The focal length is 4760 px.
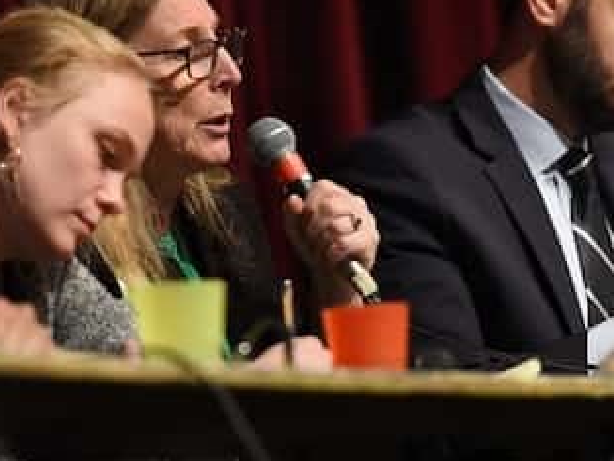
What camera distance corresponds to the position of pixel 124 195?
19.4ft

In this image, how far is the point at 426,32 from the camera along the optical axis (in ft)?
27.3

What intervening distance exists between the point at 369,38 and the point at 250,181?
90 centimetres

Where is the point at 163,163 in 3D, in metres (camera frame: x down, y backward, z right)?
(-0.09, -6.24, -0.19)

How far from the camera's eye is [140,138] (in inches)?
200

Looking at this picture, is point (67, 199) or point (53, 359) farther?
point (67, 199)

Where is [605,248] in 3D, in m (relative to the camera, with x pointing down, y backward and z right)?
(0.03, -6.91, 0.43)

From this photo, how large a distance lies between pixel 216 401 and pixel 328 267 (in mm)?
2399

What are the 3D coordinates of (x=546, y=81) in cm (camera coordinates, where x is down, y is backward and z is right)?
(-23, -725, 36)

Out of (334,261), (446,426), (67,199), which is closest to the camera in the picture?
(446,426)

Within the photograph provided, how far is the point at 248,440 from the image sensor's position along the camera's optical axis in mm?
3639

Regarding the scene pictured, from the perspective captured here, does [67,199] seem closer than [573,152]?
Yes

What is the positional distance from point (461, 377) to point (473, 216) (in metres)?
2.85

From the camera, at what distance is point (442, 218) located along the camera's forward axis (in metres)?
6.59

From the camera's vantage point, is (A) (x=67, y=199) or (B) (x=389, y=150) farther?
(B) (x=389, y=150)

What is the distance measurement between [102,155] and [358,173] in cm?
174

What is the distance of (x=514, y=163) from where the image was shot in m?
6.83

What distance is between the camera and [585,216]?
6972 millimetres

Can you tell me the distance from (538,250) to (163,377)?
328cm

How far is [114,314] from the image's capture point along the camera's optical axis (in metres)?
5.36

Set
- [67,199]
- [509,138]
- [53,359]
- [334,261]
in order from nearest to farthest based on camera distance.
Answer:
1. [53,359]
2. [67,199]
3. [334,261]
4. [509,138]

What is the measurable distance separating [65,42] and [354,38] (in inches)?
113

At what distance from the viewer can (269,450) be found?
4477 millimetres
